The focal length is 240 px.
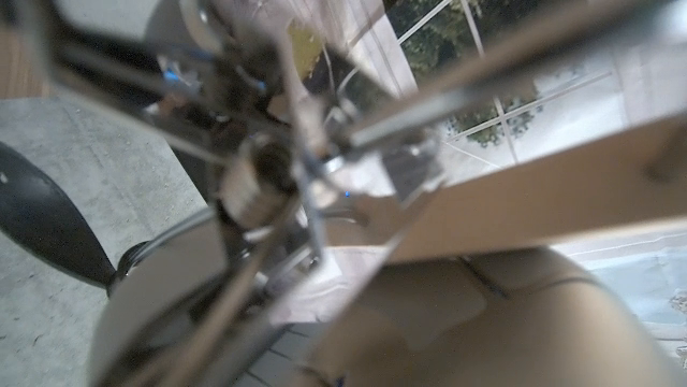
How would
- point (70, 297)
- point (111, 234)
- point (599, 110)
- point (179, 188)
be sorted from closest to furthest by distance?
point (599, 110)
point (70, 297)
point (111, 234)
point (179, 188)

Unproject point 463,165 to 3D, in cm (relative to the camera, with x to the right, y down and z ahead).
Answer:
(15.7, -4.0, 30.1)

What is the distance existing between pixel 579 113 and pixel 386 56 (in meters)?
0.21

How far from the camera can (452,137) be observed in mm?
300

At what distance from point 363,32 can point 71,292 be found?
712 millimetres

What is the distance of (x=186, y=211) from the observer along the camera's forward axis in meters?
0.68

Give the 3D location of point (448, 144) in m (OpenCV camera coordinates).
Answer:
(0.141, -0.065, 0.306)

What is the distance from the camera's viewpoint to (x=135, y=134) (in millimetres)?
631

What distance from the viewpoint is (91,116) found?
57.2cm

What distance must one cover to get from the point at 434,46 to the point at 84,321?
2.556 feet

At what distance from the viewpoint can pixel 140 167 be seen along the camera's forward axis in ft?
2.05

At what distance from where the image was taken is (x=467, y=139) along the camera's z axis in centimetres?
28.8

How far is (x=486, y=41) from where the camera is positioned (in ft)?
0.81

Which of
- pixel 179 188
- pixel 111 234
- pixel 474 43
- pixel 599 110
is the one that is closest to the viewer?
pixel 599 110

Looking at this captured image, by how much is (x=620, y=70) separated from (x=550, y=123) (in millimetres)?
53

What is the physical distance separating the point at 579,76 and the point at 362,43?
0.23m

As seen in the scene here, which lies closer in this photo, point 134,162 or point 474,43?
point 474,43

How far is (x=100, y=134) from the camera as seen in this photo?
0.58m

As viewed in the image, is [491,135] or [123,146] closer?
[491,135]

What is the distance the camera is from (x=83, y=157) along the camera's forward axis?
54.7cm

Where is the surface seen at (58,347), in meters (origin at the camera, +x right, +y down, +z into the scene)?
(-0.541, 0.264, 0.463)

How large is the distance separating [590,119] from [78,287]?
0.85m
